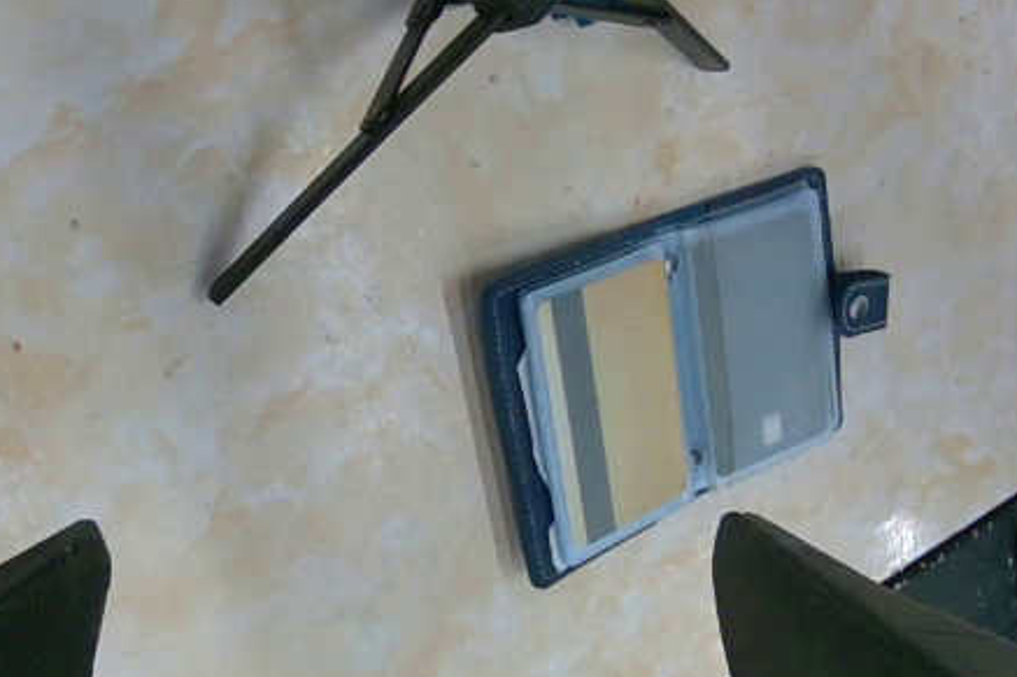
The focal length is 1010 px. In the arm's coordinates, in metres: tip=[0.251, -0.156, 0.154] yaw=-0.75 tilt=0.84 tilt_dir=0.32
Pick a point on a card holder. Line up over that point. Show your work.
Card holder: pixel (664, 333)
Spot straight below the gripper: (171, 407)
Gap right in the picture: about 0.162 m
Gap up in the picture: about 0.015 m
Picture right, in the arm's axes = (cos(yaw), sin(yaw)) = (cos(-0.75), sin(-0.75)) = (0.732, -0.682)
Picture up, in the arm's axes = (-sin(yaw), cos(yaw)) = (0.682, 0.732)
Move = gap right * picture right + gap up * picture up = 0.162 * (0.732, -0.682) + 0.015 * (0.682, 0.732) = (0.129, -0.100) m
Target = tip + move = (0.251, -0.156) + (0.129, -0.100) = (0.380, -0.256) m
Length of the move = sqrt(0.129^2 + (-0.100)^2) = 0.163 m
Lined up to begin with (within 0.02 m)? 0.163 >= 0.02, so no
